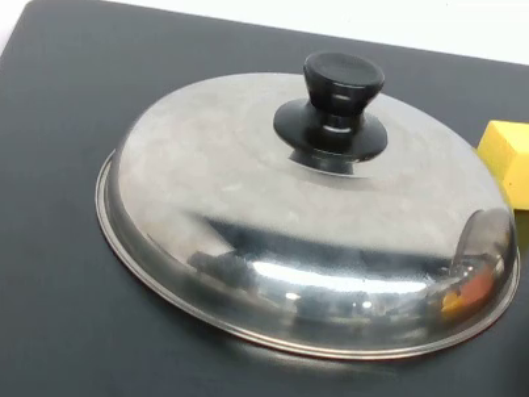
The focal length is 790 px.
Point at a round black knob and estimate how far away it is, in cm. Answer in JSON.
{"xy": [341, 82], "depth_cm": 35.9}
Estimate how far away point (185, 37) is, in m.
0.598
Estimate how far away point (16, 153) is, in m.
0.441
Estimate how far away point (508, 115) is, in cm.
57.6
